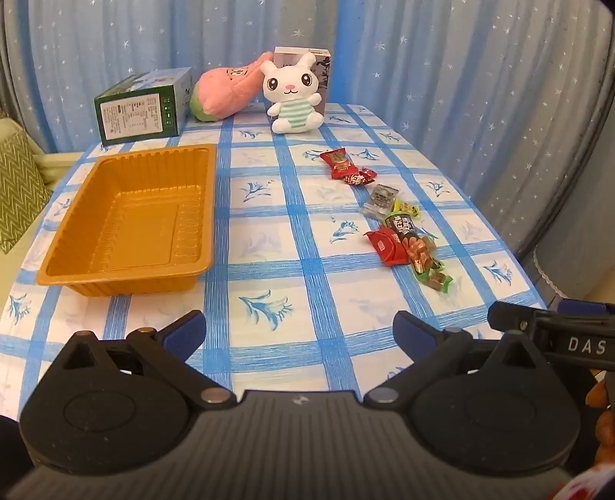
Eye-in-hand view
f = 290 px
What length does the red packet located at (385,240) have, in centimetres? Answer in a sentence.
Lengthwise, the red packet located at (385,240) comes in at around 5.5 centimetres.
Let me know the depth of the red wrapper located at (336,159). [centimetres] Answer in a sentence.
The red wrapper located at (336,159) is at a depth of 50.3 centimetres.
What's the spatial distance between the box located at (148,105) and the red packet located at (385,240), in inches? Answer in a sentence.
distance from the box located at (148,105) to the red packet located at (385,240) is roughly 22.2 inches
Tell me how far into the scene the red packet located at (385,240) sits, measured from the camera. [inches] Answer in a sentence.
In camera coordinates, the red packet located at (385,240) has a depth of 14.7 inches.
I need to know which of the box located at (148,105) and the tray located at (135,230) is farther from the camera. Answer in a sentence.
Of the box located at (148,105) and the tray located at (135,230), the one sitting further away is the box.
